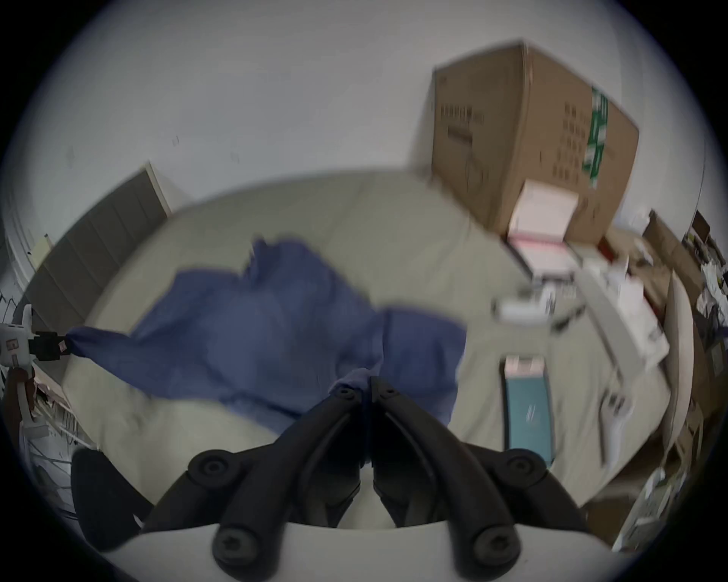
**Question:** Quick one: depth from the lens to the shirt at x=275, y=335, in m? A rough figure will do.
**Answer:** about 0.30 m

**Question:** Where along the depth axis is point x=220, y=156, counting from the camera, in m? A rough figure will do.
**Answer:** about 0.76 m

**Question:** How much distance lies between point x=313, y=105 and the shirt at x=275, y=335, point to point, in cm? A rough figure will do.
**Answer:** about 92 cm

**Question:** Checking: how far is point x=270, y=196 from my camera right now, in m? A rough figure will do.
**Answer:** about 0.72 m

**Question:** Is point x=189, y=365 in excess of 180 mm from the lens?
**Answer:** yes

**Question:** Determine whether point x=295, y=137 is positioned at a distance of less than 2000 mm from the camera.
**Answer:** yes

